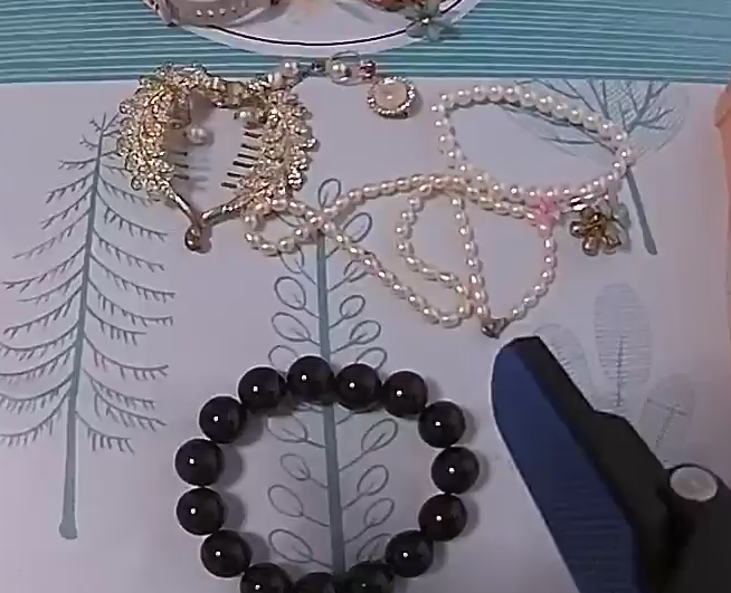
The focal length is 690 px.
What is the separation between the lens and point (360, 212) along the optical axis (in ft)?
0.83

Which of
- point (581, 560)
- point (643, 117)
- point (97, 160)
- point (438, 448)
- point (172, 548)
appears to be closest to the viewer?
point (581, 560)

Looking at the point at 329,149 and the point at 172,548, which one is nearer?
the point at 172,548

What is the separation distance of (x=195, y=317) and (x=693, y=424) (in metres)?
0.19

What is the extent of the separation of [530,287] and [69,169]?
0.596 ft

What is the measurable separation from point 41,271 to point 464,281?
6.05 inches

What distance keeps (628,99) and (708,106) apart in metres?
0.05

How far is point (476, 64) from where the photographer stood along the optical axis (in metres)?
0.28

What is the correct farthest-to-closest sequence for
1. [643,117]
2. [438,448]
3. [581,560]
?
[643,117] → [438,448] → [581,560]

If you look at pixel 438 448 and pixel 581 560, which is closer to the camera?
pixel 581 560

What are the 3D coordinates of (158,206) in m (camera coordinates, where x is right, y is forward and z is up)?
(-0.077, 0.245, 0.033)

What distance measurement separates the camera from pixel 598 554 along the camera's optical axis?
0.279 ft

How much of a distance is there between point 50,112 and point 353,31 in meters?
0.14

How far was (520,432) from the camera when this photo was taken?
0.11m

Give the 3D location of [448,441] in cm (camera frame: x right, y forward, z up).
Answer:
(2.8, 21.9, -4.7)

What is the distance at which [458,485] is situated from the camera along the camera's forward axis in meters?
0.21

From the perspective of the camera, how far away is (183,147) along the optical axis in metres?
0.26

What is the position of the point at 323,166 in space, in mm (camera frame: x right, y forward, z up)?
(-16, 259, 49)

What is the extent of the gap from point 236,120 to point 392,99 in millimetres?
64

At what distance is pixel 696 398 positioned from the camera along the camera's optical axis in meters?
0.24

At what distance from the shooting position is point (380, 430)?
0.740ft

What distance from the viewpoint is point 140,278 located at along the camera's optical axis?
9.24 inches

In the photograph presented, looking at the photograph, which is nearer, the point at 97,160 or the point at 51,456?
the point at 51,456
